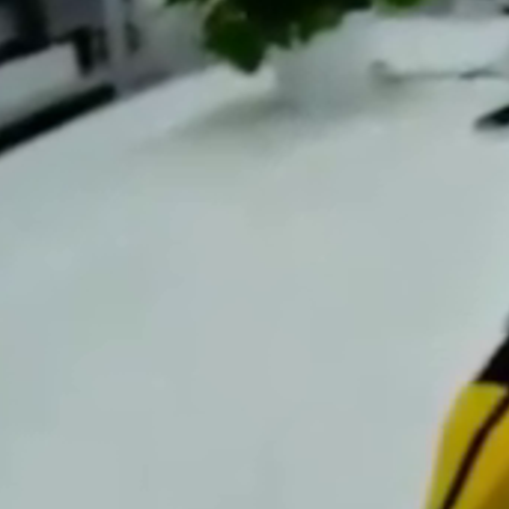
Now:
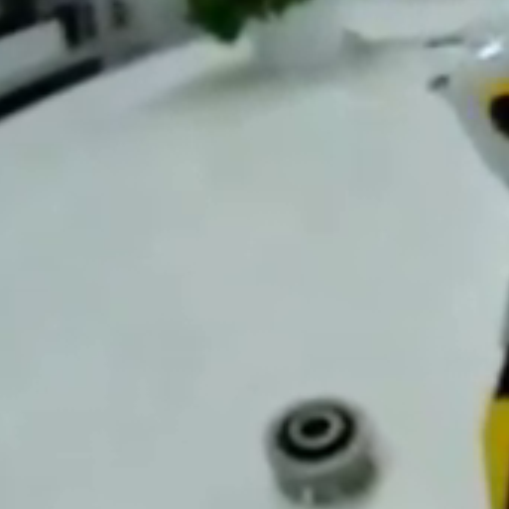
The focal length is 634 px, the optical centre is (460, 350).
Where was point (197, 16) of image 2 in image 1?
[215, 43]
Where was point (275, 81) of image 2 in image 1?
[297, 115]
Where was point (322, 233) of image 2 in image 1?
[374, 313]
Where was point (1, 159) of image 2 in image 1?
[5, 198]
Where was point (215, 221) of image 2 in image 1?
[244, 292]
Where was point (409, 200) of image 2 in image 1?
[471, 270]
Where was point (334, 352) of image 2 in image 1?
[407, 485]
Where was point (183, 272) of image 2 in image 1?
[209, 360]
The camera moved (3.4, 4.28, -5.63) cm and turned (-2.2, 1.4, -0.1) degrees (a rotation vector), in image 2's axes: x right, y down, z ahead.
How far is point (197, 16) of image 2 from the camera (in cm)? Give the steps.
In image 1: (215, 43)
Lens distortion: too large to triangulate
Depth ≈ 74.1 cm
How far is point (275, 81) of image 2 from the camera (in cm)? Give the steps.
In image 1: (297, 115)
Lens distortion: too large to triangulate
Depth ≈ 80.5 cm
